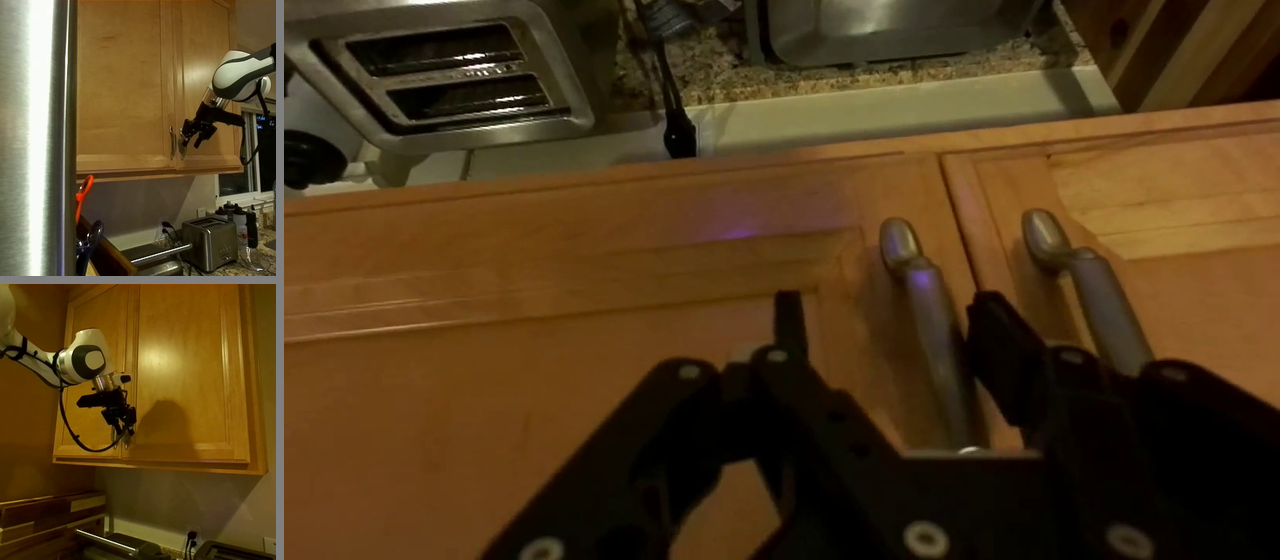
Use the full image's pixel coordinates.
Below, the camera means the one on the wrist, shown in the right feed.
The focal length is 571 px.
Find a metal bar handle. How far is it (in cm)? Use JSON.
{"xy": [939, 338], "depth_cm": 17.9}
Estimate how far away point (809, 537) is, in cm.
8.0
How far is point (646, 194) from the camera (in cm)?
24.3
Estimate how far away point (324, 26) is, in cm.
48.8
